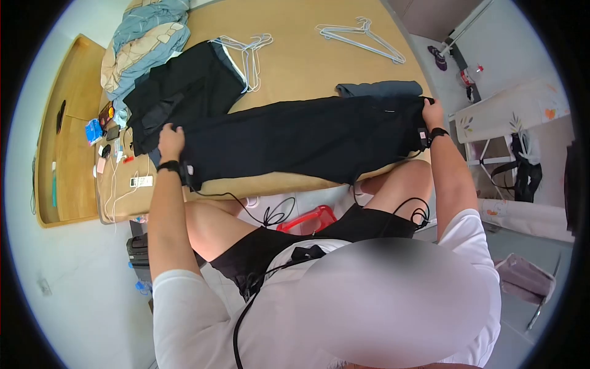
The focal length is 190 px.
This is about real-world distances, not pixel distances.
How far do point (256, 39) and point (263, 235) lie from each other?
786 millimetres

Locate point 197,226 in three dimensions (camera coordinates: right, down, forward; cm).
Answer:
(-28.6, 11.5, 50.7)

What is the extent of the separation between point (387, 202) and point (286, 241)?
333 mm

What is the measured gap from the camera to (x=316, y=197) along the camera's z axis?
3.402 feet

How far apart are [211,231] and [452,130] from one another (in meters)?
1.561

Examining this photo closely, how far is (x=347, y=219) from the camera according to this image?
0.596m

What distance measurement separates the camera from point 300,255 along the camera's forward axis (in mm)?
452

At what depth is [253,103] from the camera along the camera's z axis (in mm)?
618

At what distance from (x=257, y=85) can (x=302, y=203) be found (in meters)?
0.670

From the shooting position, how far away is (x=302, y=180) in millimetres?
642

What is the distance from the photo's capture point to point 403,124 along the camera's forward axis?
1.773 ft

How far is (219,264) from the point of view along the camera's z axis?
521 mm

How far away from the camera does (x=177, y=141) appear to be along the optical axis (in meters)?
0.449

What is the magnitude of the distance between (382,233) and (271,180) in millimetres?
401

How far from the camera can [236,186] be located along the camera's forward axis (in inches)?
25.67

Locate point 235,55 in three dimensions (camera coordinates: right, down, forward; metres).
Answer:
(-0.240, -0.549, 0.612)

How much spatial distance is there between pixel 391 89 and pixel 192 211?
81.7 cm

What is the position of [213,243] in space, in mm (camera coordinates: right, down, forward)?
(-236, 165, 504)
